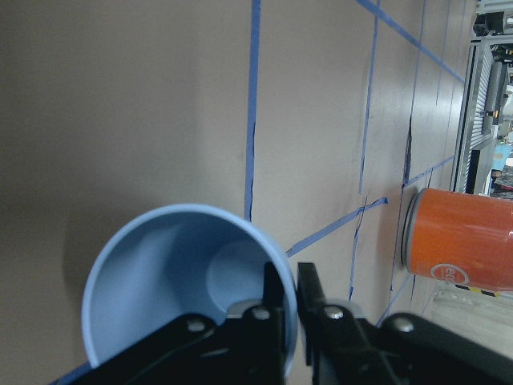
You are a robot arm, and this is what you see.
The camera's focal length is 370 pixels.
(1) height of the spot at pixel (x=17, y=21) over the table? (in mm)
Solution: 0
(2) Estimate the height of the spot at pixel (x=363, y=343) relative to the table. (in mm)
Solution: 125
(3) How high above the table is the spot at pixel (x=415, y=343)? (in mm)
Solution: 135
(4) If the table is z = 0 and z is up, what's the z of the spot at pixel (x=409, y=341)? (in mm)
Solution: 133
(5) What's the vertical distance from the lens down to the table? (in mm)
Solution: 148
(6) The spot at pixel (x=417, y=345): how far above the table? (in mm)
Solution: 135
